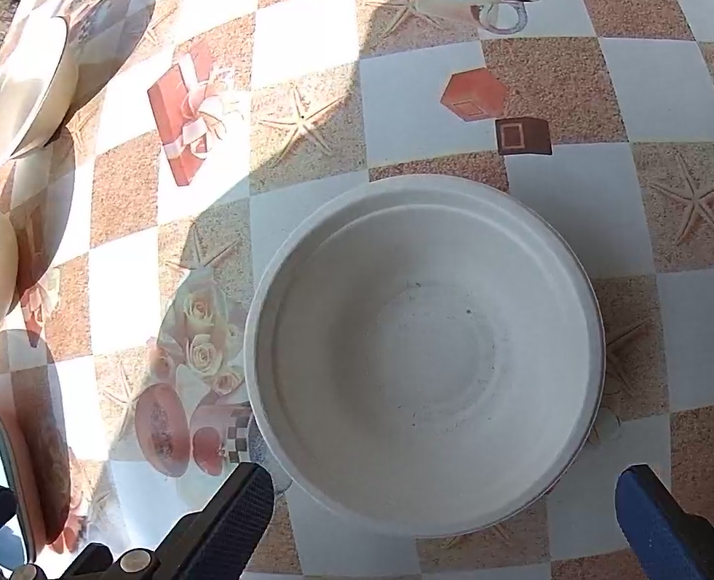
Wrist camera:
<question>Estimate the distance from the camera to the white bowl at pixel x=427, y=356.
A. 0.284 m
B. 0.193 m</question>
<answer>B</answer>
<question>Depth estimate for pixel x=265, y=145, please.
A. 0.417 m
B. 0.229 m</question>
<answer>B</answer>
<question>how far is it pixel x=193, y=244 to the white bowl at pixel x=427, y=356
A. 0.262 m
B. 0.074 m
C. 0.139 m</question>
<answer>C</answer>
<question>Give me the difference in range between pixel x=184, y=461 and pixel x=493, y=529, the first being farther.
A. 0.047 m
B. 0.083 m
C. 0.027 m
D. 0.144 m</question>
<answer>A</answer>
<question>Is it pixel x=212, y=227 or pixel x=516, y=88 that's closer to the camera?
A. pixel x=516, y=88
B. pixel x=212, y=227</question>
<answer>A</answer>
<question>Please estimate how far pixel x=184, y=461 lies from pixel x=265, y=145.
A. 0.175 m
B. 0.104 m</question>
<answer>A</answer>
